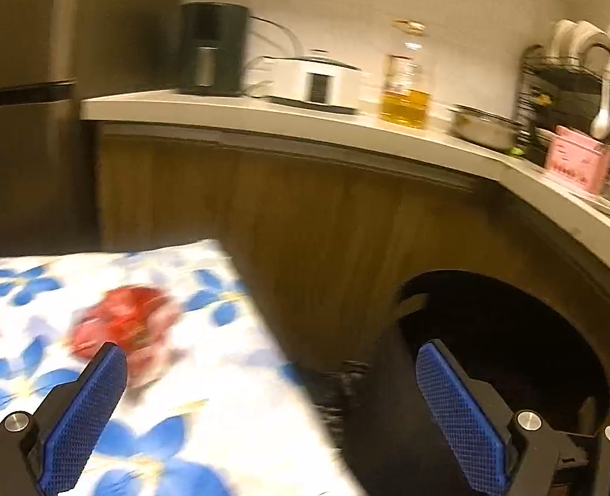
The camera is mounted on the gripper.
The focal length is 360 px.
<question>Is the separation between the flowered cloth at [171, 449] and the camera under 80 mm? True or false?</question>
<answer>false</answer>
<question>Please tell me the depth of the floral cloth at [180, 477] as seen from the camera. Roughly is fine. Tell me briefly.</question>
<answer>Close to 180 mm.</answer>
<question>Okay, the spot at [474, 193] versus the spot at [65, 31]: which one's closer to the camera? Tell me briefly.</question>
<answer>Looks like the spot at [65, 31].</answer>
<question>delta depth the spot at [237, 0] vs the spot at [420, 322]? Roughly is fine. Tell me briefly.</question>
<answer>Roughly 684 mm.</answer>
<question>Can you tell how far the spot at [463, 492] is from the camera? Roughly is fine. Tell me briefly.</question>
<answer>Around 184 mm.</answer>
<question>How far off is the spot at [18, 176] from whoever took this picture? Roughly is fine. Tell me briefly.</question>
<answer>Depth: 638 mm.</answer>
